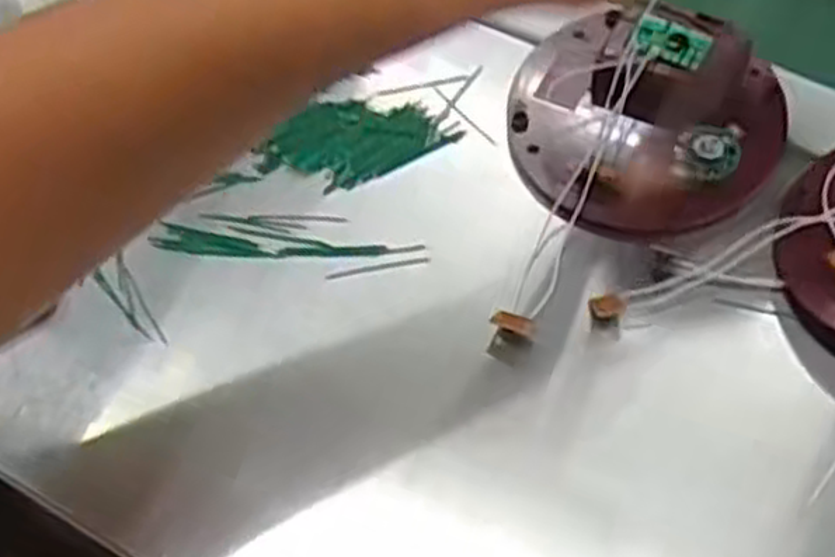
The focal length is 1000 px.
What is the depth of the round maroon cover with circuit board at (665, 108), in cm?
45.1
